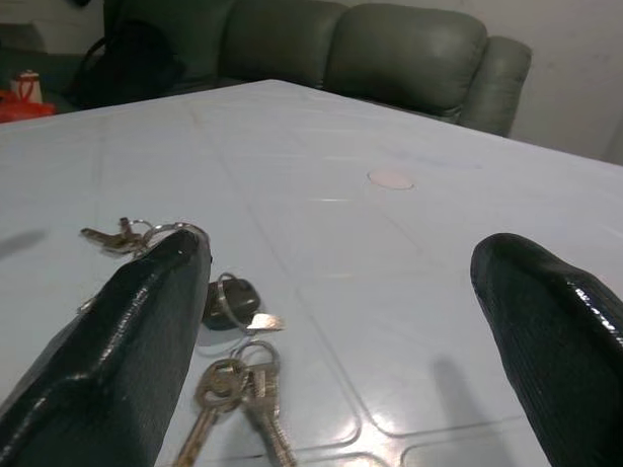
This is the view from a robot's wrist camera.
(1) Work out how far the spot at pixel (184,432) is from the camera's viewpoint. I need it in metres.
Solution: Roughly 0.161 metres
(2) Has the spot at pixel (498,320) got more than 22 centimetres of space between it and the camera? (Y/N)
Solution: N
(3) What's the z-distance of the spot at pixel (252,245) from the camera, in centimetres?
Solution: Roughly 28.3 centimetres
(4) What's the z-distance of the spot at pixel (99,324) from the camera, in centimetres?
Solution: Roughly 6.2 centimetres
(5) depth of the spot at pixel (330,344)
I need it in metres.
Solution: Roughly 0.211 metres
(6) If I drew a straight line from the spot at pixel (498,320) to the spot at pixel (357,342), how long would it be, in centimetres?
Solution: Roughly 13.0 centimetres
